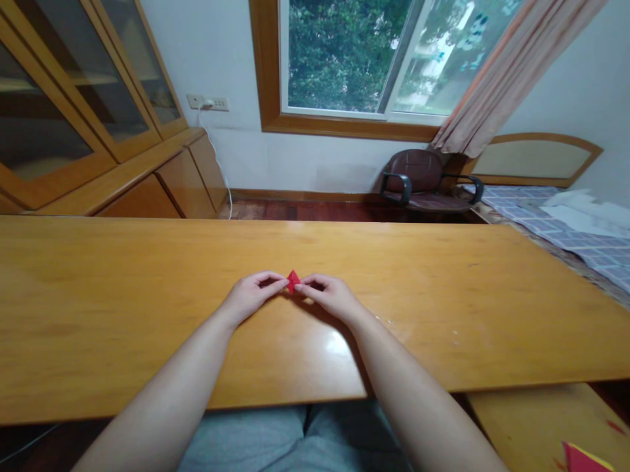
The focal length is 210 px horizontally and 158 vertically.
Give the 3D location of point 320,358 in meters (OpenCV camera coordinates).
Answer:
(0.008, 0.262, 0.331)

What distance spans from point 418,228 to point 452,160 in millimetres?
1418

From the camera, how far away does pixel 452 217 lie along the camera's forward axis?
6.476 feet

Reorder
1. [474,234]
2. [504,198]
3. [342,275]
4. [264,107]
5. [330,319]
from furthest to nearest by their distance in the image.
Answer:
[504,198], [264,107], [474,234], [342,275], [330,319]

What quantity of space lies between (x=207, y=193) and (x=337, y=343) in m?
1.515

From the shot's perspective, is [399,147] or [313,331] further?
[399,147]

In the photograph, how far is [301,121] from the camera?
1432 mm

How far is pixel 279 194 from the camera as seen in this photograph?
1902 mm

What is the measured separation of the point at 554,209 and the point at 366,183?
1324mm

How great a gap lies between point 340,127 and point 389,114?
1.124 ft

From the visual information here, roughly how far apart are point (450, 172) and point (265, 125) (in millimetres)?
1488

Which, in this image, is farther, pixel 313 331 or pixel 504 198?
pixel 504 198

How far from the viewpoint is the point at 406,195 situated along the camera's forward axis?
4.330 ft

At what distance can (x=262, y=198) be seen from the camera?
190.4cm

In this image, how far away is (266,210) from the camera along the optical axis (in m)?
1.813

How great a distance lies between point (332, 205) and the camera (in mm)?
1994

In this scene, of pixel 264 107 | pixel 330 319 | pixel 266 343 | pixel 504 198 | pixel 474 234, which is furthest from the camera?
pixel 504 198

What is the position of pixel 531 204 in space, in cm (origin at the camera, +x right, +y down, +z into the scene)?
(151.6, -30.0, 146.3)

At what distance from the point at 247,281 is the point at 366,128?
1704mm

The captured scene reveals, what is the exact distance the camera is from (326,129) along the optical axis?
1508 millimetres

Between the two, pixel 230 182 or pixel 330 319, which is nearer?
pixel 330 319

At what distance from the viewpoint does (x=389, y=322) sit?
39.3cm

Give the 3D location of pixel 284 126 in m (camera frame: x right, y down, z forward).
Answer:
(-0.221, -1.037, 1.454)
